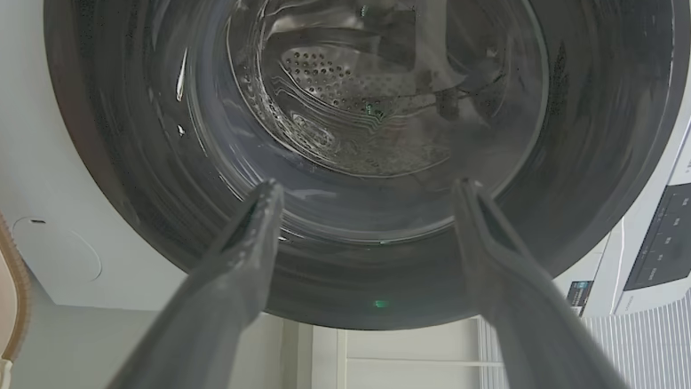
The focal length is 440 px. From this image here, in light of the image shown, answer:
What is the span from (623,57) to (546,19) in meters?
0.06

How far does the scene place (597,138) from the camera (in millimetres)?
340

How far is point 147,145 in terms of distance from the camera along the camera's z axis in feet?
1.36

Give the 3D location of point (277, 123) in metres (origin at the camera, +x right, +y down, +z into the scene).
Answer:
(-0.071, -0.076, 0.458)

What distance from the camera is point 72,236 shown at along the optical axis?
1.846ft

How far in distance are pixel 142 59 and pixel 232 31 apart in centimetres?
7.9

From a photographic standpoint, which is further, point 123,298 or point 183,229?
point 123,298

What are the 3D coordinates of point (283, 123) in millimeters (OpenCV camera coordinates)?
(-64, -75, 458)

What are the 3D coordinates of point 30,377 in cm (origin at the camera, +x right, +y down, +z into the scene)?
(-43.1, 25.2, 62.5)

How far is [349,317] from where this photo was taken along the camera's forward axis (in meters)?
0.48

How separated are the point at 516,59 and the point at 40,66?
0.44 meters

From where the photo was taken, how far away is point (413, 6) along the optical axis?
1.201ft

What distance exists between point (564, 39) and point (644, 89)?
0.234 ft

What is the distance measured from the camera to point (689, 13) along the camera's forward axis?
0.902 ft

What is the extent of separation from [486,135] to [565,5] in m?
0.14

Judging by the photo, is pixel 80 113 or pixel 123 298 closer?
pixel 80 113

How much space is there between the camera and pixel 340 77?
0.42 meters

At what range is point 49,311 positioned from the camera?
659mm

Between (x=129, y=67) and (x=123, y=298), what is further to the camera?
(x=123, y=298)

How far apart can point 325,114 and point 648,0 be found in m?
0.29

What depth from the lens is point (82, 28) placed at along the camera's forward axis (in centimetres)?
35.2
